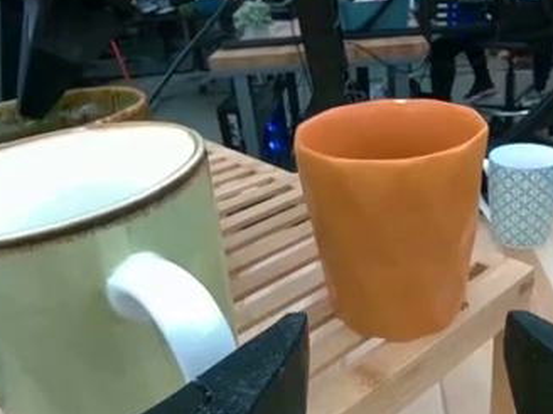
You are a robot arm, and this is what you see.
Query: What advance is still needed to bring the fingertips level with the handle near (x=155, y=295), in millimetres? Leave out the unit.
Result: 26
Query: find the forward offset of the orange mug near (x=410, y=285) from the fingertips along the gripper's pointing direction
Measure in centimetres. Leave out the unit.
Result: 13.3
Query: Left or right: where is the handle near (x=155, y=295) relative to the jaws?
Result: left
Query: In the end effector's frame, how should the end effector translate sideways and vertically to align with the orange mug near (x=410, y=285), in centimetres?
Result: right by 1.4 / down by 4.9
